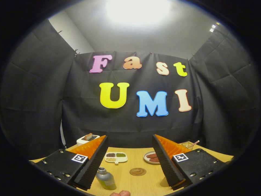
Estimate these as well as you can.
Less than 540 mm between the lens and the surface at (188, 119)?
No
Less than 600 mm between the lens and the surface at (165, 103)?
No
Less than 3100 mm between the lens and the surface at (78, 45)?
Yes
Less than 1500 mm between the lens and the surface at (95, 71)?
Yes
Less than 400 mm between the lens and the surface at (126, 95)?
No
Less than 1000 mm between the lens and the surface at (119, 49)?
No
